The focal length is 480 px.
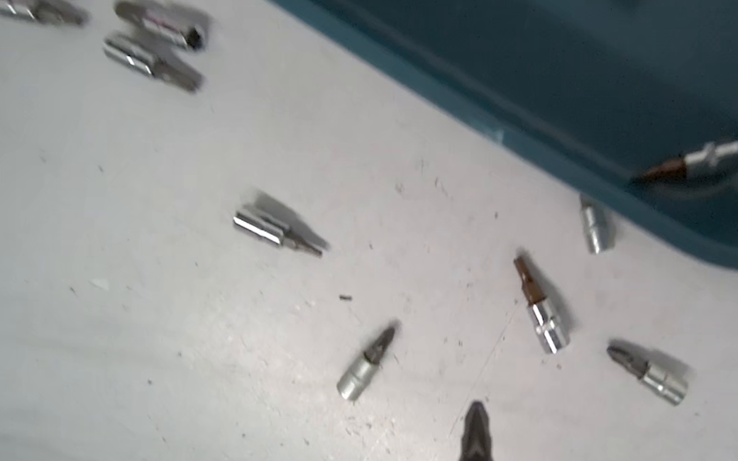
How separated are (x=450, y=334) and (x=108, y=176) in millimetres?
164

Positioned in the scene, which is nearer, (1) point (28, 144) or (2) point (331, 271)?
(2) point (331, 271)

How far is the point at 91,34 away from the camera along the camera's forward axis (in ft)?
0.785

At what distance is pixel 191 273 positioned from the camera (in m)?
0.233

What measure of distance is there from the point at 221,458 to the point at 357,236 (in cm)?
11.3

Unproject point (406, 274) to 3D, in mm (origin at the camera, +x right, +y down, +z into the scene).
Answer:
(17, 18, 204)

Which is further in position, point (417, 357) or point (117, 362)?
point (117, 362)

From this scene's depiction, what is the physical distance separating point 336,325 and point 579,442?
0.113m

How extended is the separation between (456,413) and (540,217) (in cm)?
8.6

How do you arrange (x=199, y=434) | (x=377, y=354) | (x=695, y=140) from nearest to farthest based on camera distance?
(x=695, y=140) < (x=377, y=354) < (x=199, y=434)

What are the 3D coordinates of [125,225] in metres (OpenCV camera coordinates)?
(-0.103, -0.002, 0.241)

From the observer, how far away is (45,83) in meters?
0.248

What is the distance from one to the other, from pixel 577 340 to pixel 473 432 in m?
0.113

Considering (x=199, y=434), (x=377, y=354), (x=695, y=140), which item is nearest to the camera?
(x=695, y=140)

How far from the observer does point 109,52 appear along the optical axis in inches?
9.24

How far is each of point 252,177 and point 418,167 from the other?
0.072m

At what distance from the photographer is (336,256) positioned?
0.213m

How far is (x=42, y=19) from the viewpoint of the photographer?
245 millimetres

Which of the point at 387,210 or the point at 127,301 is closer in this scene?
the point at 387,210

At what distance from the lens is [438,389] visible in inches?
7.98

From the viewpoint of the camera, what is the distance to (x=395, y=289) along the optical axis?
20.6 centimetres

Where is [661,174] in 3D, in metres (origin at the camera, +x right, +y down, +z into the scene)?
(0.112, -0.020, 0.164)

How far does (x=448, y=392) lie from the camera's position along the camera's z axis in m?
0.202
